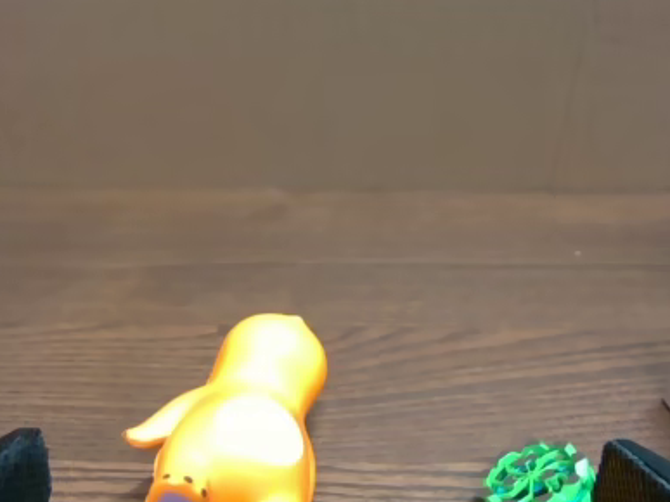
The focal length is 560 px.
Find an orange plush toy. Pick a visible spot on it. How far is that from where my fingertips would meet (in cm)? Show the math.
Where the fingertips would meet: pixel (321, 458), depth ≈ 9.5 cm
Orange plush toy: pixel (229, 499), depth ≈ 20.9 cm
Ahead = object depth - fingertip depth = 20.9 - 9.5 = 11.4 cm
Right of the fingertips ≈ -3.5 cm
Down from the fingertips ≈ 5.6 cm
Total distance = √(ahead² + right² + down²) = √(11.4² + (-3.5)² + 5.6²) = 13.2 cm
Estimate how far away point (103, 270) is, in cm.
46.4
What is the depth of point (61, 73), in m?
0.55
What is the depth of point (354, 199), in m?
0.58
